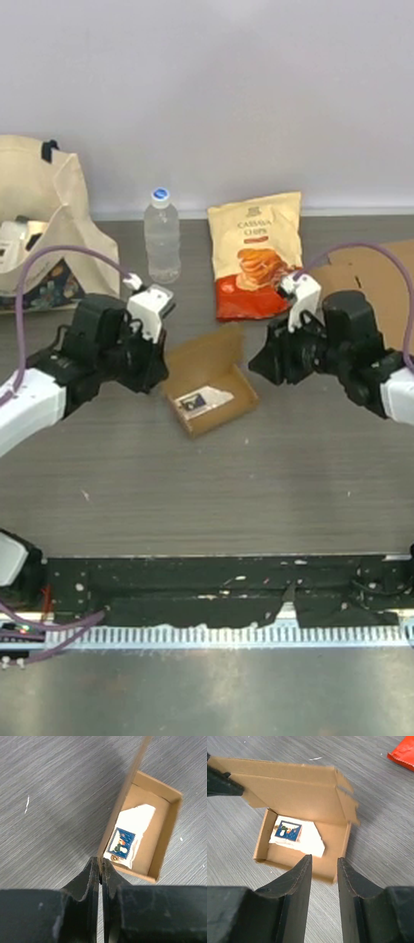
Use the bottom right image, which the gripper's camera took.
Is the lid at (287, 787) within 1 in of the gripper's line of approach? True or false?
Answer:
False
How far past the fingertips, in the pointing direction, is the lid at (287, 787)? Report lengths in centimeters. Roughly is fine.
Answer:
8
